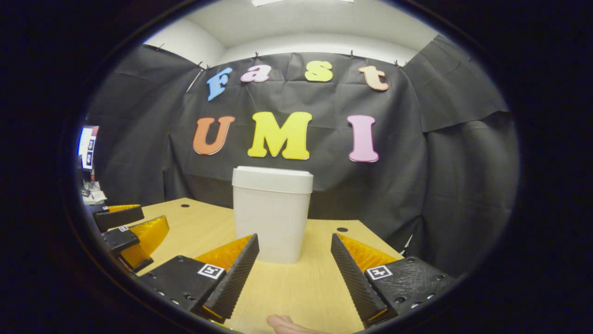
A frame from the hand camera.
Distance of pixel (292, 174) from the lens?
33.7 cm
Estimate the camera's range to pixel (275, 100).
81.5 cm
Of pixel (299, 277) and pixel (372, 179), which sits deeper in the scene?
pixel (372, 179)
